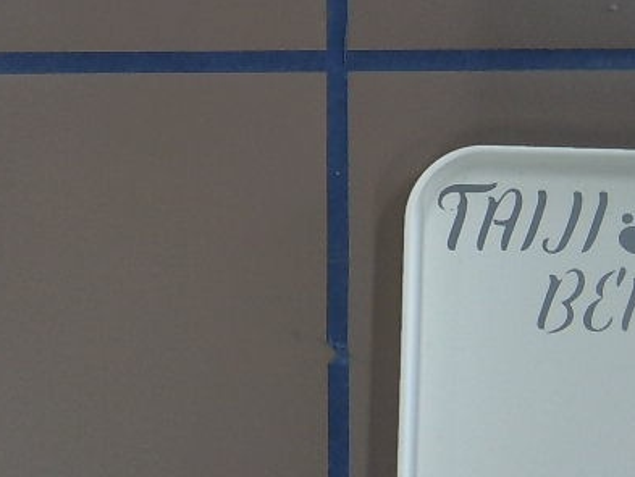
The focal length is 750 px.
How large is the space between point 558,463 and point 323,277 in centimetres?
14.0

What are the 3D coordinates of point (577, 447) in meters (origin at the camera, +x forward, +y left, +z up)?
(0.371, -0.120, -0.097)

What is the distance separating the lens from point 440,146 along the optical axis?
355mm

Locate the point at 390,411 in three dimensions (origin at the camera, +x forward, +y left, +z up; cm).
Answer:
(36.4, -3.4, -8.1)

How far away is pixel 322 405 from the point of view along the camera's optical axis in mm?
360

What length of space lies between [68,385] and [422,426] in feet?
0.548

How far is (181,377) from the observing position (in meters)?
0.353

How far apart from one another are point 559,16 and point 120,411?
27.5 centimetres

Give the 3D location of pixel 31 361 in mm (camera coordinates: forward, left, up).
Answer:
(346, 134, -58)

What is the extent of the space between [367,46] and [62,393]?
0.711 feet

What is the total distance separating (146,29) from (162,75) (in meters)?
0.022

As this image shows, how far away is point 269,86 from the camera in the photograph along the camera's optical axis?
34.6 centimetres

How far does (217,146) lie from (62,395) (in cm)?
13.8

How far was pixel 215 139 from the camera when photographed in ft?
1.134

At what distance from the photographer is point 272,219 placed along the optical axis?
35.1cm

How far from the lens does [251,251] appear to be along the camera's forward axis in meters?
0.352

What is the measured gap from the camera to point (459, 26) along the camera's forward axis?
0.351 m

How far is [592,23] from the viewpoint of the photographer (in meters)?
0.357
